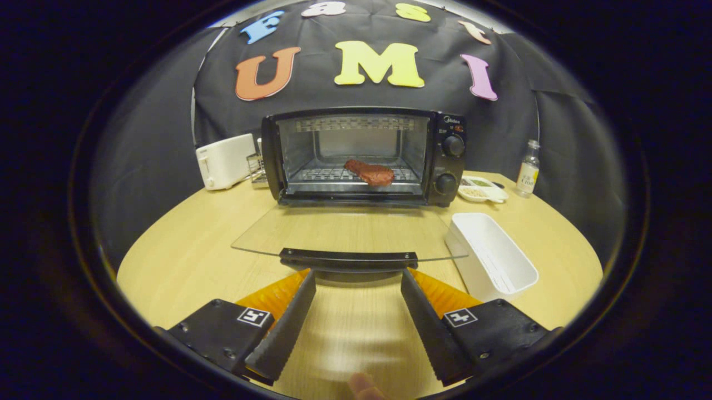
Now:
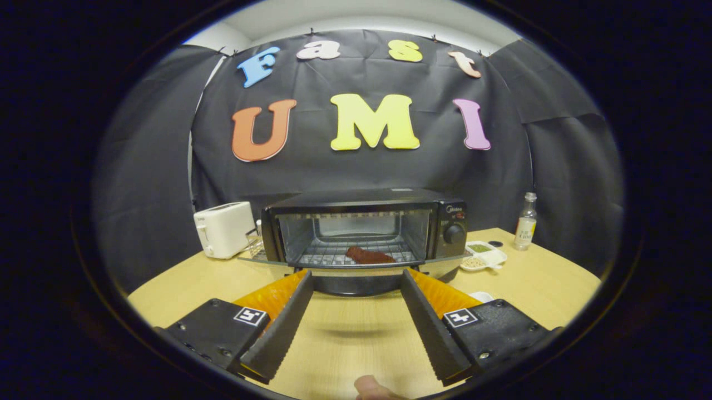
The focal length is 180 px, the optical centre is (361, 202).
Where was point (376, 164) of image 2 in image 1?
[380, 97]
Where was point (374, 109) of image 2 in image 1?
[379, 53]
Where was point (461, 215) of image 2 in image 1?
[460, 129]
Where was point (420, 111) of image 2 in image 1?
[426, 58]
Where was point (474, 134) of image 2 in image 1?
[481, 84]
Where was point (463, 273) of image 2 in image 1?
[462, 200]
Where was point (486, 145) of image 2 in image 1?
[493, 96]
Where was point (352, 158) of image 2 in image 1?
[356, 91]
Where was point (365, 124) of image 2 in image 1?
[370, 64]
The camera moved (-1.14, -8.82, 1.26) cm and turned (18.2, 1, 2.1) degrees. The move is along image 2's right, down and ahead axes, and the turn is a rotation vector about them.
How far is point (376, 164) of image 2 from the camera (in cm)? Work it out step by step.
Match in image 1: (380, 97)
Lens distortion: too large to triangulate
Depth ≈ 66.6 cm
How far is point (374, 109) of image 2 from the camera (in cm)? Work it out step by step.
Match in image 1: (379, 53)
Lens distortion: too large to triangulate
Depth ≈ 64.9 cm
